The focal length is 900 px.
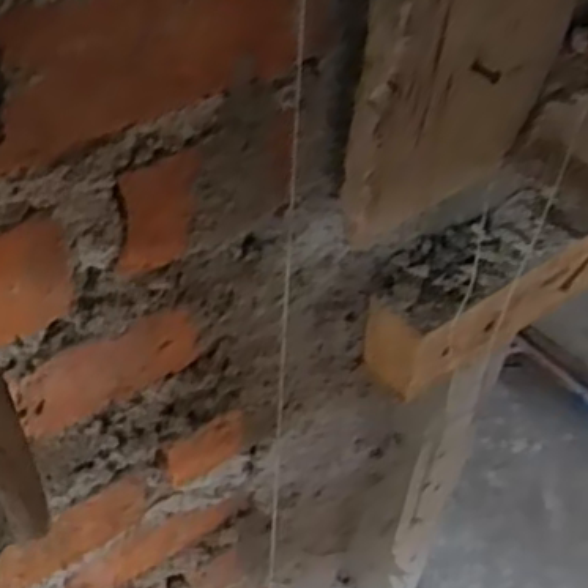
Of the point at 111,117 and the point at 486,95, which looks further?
the point at 486,95

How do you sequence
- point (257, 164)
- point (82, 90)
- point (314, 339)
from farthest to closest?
point (314, 339), point (257, 164), point (82, 90)

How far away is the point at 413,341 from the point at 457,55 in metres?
0.17

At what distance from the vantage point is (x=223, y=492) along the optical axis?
1.780 feet

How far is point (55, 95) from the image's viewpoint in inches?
11.78

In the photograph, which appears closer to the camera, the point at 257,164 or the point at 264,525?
the point at 257,164

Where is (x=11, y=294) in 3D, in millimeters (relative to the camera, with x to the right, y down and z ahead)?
(-106, 0, 336)

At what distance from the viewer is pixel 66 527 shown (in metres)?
0.44

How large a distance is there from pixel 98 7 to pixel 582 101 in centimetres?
24.4

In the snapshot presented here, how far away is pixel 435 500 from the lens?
0.82 m

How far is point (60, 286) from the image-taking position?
354 millimetres

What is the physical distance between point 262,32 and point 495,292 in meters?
0.23

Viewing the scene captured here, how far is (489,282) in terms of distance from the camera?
0.52 m

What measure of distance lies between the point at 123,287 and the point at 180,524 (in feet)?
0.69

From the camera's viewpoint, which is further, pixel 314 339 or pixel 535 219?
pixel 535 219

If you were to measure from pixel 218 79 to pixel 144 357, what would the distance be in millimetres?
142

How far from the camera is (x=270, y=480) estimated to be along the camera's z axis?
1.882 ft

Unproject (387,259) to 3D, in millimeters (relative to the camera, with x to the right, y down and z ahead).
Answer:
(51, -18, 499)

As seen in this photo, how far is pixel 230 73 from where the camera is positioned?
34.7 centimetres

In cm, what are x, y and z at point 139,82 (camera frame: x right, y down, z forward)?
(-5.4, -7.3, 32.2)

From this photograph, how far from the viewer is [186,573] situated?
1.904ft

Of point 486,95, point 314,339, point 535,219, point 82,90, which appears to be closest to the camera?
point 82,90
